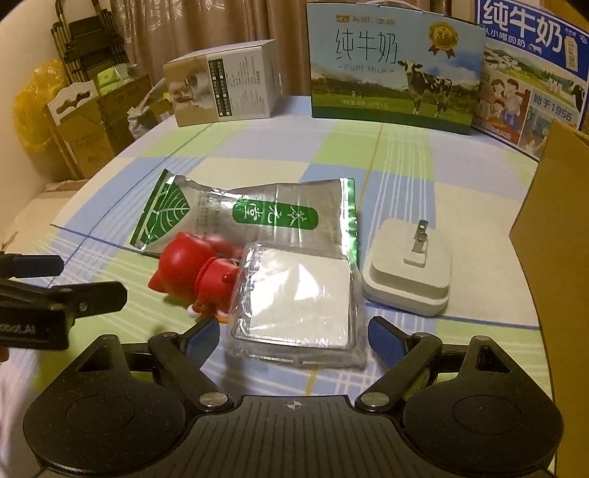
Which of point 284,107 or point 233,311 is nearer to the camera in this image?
point 233,311

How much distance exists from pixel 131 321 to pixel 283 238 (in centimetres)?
13.5

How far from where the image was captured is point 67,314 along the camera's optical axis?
0.10 m

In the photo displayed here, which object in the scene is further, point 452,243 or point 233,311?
point 452,243

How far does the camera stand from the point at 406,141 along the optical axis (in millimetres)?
341

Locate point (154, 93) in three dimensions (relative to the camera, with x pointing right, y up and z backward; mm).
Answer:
(-532, 619, -832)

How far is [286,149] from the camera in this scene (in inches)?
13.36

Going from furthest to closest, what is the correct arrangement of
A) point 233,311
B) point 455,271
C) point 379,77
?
1. point 379,77
2. point 455,271
3. point 233,311

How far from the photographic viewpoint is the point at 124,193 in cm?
30.9

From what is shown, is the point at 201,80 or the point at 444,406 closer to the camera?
the point at 444,406

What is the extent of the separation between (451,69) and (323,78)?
200 mm

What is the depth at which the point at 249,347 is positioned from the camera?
145mm

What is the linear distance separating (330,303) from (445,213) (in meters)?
0.17

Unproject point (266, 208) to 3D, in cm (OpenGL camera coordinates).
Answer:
(-1.9, 3.4, -19.9)

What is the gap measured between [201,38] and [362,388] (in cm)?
158.0

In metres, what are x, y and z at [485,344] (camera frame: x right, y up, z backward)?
(0.067, -0.031, -0.075)

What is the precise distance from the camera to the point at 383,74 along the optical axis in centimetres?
33.0

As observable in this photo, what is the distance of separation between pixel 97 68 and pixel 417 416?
71.93 inches

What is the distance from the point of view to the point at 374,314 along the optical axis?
0.577 ft

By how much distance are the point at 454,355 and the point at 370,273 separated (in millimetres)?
97

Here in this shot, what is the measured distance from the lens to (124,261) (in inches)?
8.98

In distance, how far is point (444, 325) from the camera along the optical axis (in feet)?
0.54

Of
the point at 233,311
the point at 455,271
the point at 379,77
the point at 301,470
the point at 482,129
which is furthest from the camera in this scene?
the point at 482,129
